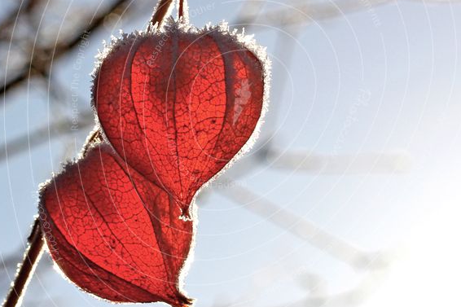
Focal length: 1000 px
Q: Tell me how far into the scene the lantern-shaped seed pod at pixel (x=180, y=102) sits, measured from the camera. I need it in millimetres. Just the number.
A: 262
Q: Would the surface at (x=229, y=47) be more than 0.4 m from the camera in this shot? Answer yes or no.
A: No
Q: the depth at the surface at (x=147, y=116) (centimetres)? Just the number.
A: 25.9
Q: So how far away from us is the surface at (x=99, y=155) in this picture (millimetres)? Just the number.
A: 263
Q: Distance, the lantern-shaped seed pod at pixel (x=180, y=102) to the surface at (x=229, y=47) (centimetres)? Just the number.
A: 1.9
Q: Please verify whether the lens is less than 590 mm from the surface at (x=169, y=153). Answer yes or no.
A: Yes
